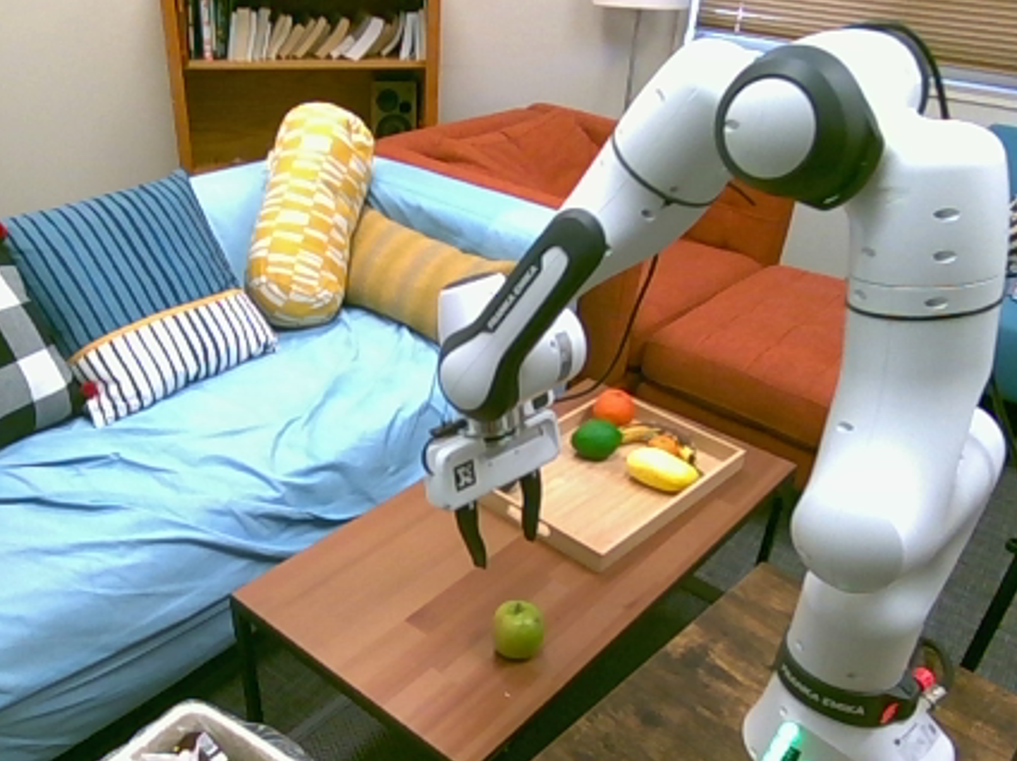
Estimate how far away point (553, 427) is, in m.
1.197
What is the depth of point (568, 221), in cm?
85.8
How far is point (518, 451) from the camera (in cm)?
117.3
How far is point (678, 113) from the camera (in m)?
0.778
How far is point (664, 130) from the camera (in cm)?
79.0
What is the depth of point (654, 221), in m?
0.845
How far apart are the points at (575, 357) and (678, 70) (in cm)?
33.1
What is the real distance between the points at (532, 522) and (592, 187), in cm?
48.5
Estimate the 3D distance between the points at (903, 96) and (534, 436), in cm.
56.9
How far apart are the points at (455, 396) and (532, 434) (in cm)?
22.8
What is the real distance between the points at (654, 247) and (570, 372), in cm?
19.8
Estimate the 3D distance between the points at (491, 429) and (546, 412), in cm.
10.0
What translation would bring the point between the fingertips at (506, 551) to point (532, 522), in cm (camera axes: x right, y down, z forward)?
3.4, -3.7, 0.4
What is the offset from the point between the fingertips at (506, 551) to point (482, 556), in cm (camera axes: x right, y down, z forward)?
-3.3, 0.3, -4.1
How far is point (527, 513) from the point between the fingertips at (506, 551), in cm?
5.7
